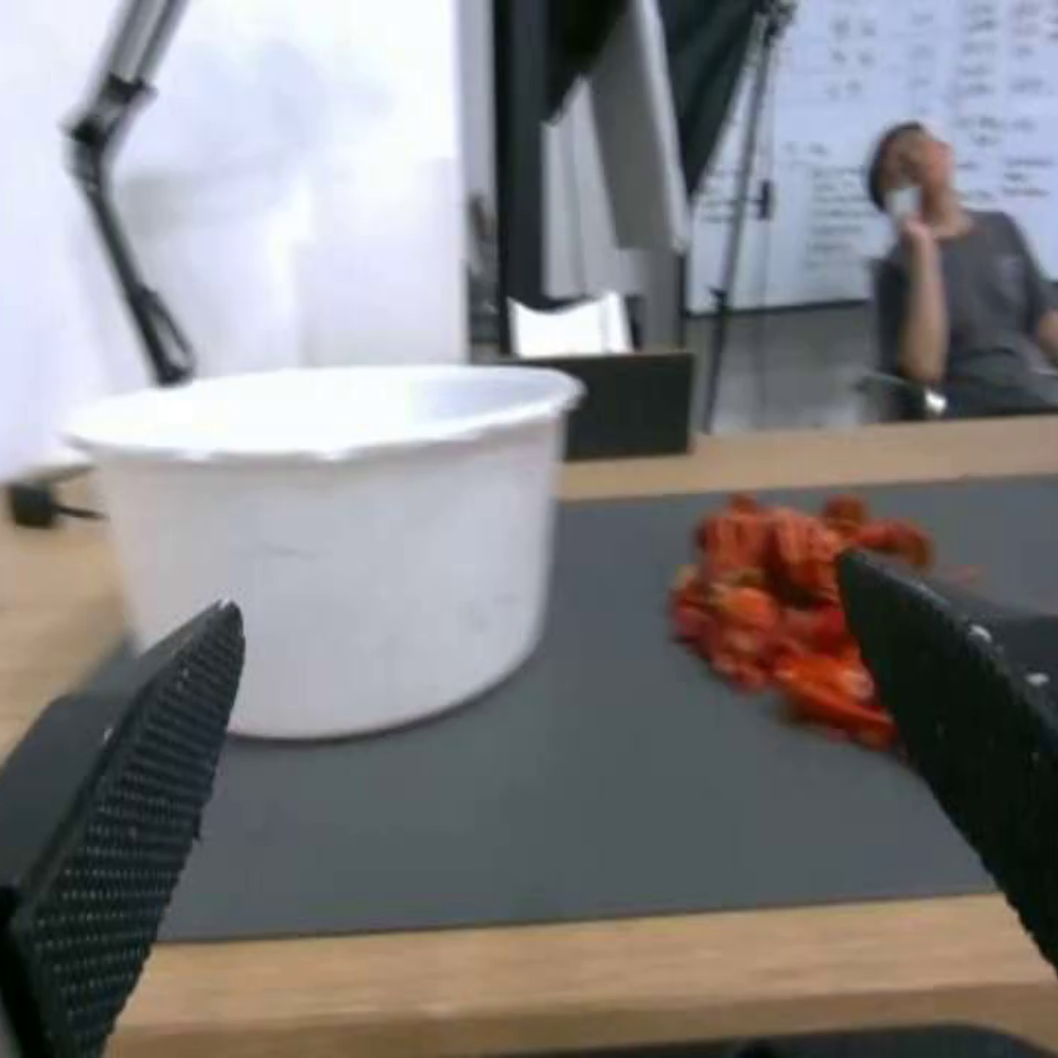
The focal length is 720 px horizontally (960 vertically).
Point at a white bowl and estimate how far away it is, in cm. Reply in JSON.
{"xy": [343, 544], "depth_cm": 23.8}
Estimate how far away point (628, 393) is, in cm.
69.4
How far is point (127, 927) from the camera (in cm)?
8.4
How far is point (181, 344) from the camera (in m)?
0.642
